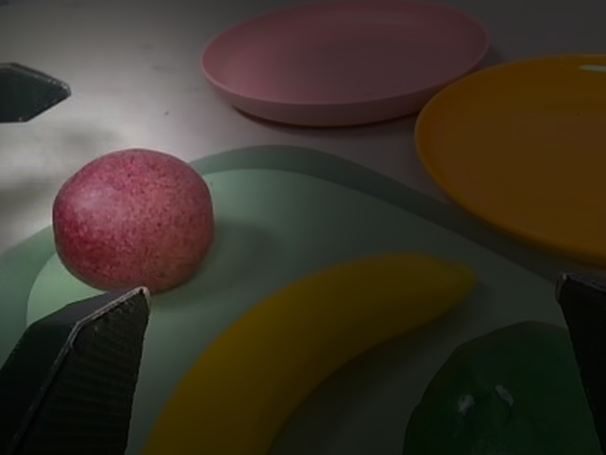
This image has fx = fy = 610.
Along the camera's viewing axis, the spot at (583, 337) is 9.3 cm out.
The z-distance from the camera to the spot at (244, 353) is 19.2 cm.
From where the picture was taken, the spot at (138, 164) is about 24.1 cm away.
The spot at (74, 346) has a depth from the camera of 7.1 cm.
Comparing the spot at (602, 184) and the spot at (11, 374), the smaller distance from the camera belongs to the spot at (11, 374).
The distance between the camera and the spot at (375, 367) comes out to 21.3 cm.
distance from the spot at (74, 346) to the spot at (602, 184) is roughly 27.4 cm
